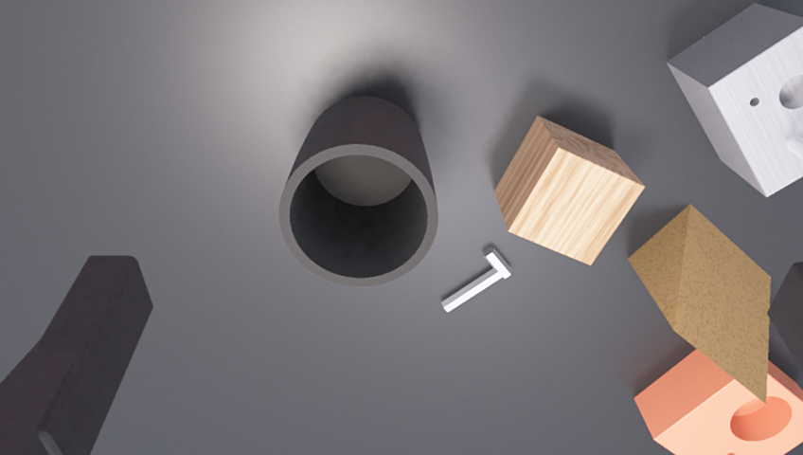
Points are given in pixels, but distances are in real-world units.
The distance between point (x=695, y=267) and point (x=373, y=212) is 0.187 meters.
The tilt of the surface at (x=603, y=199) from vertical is 90 deg.
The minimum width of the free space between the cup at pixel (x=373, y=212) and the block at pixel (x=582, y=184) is 0.043 meters.
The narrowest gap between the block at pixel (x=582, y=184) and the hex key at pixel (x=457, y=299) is 0.033 meters.
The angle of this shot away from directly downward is 28 deg.
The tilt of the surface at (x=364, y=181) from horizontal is 0 deg.
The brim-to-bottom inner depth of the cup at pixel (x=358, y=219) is 0.075 meters.
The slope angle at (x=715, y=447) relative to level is 0 deg.
